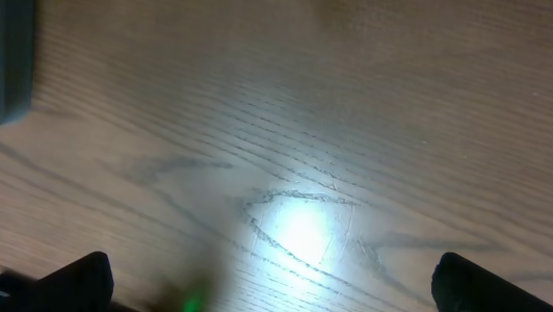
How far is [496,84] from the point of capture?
0.231 m

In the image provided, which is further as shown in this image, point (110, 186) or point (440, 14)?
point (110, 186)

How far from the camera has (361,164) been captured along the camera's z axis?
264mm

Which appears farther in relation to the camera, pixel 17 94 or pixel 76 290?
pixel 17 94

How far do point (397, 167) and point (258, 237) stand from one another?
0.434 feet

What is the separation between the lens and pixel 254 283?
31.6cm

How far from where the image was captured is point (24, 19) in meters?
0.259

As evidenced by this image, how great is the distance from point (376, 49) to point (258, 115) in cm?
9.9

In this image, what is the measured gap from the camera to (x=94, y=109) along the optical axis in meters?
0.289

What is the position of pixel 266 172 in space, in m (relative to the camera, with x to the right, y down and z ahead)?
(-0.008, 0.013, 0.280)

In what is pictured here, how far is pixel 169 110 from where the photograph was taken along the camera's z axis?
10.91 inches

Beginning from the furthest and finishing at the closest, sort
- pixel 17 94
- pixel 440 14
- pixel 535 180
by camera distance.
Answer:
pixel 17 94 > pixel 535 180 > pixel 440 14

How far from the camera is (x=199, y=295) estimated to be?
33.3cm

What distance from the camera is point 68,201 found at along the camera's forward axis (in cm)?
32.5

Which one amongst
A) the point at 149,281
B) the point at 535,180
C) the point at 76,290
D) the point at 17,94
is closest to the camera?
the point at 76,290

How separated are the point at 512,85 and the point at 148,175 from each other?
291mm

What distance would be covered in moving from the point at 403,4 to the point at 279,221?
0.190 meters

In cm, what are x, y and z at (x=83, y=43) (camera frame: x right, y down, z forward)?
(-15.9, -9.3, 27.1)

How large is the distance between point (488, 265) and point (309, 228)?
0.145m

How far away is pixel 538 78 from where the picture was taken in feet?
0.739

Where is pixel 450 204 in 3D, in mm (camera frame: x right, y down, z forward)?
(134, 37, 262)

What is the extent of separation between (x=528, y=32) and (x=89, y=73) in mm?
326

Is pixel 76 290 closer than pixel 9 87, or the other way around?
pixel 76 290
